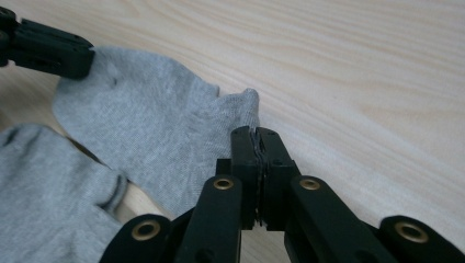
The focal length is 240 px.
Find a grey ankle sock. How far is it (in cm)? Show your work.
Position in the image: (143, 112)
Edges: (110, 167), (184, 68)
Apparent size = sqrt((184 - 110)^2 + (167 - 68)^2) = 124 px
Real size ≈ 7.3 cm
Distance = focal length * real size / apparent size = 240 * 7.3 / 124 = 14.1 cm
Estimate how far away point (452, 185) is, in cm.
11.4
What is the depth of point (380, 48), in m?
0.159
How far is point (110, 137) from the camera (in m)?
0.140
